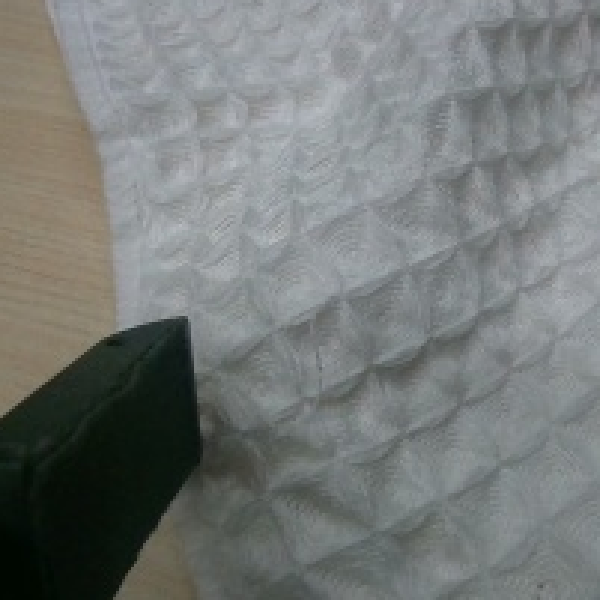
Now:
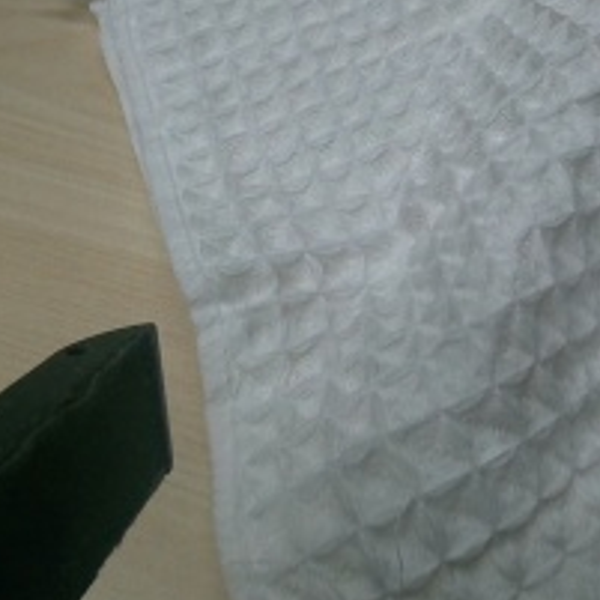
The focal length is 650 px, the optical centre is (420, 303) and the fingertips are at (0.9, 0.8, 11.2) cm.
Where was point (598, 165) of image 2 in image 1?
out of view
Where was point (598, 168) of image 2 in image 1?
out of view
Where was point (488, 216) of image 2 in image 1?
[420, 24]
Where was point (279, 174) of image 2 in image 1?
[205, 27]
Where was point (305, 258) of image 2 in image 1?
[229, 97]
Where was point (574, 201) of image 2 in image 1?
[514, 9]
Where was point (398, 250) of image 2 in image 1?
[331, 94]
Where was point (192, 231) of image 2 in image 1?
[103, 69]
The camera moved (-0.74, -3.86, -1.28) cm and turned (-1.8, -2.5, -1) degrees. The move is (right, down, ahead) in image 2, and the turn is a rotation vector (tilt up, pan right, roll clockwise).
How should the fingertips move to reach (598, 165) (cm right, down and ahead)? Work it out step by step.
Same point in image 1: out of view, so can't triangulate
Estimated depth ≈ 13.7 cm
Right of the camera = (x − centre x) × depth / focal length = (598 − 420) × 13.7 / 650 = 3.8 cm
Down from the camera = (y − centre y) × depth / focal length = (165 − 303) × 13.7 / 650 = -2.9 cm
Offset = (right, down, depth) − fingertips = (3.8, -2.9, 13.7) − (0.9, 0.8, 11.2) = (2.9, -3.7, 2.5) cm
Between the fingers? no
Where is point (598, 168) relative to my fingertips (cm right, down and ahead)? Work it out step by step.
Same point in image 1: out of view, so can't triangulate
Estimated depth ≈ 13.7 cm
Right of the camera = (x − centre x) × depth / focal length = (598 − 420) × 13.7 / 650 = 3.8 cm
Down from the camera = (y − centre y) × depth / focal length = (168 − 303) × 13.7 / 650 = -2.8 cm
Offset = (right, down, depth) − fingertips = (3.8, -2.8, 13.7) − (0.9, 0.8, 11.2) = (2.9, -3.6, 2.5) cm
Between the fingers? no
